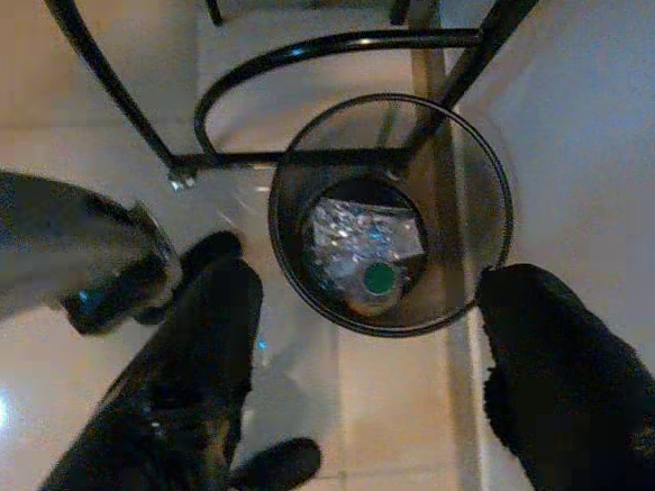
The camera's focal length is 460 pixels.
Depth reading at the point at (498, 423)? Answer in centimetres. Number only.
8.5
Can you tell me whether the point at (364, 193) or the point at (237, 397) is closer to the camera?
point at (237, 397)
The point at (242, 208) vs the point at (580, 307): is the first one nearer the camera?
no
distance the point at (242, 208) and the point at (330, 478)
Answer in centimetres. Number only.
40.8
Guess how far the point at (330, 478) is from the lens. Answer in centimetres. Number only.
64.5
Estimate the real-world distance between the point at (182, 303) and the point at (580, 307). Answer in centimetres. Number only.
6.9
